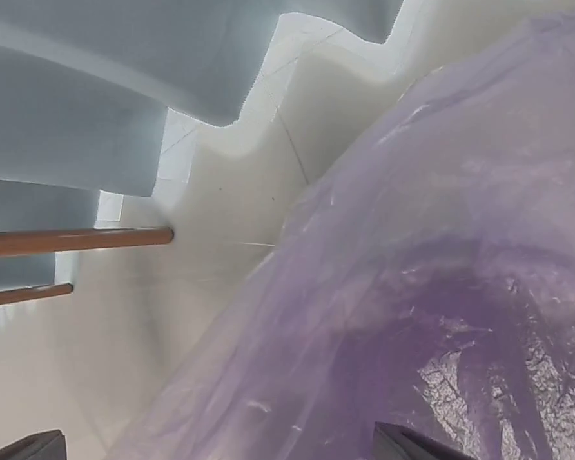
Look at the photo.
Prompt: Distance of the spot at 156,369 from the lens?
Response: I'd say 44.9 centimetres.

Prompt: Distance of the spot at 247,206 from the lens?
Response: I'd say 43.6 centimetres.

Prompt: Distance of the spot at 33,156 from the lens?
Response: I'd say 29.4 centimetres.

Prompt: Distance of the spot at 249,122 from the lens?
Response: I'd say 44.6 centimetres.

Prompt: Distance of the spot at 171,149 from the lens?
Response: I'd say 50.2 centimetres.

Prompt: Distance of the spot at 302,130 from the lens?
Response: I'd say 42.1 centimetres.

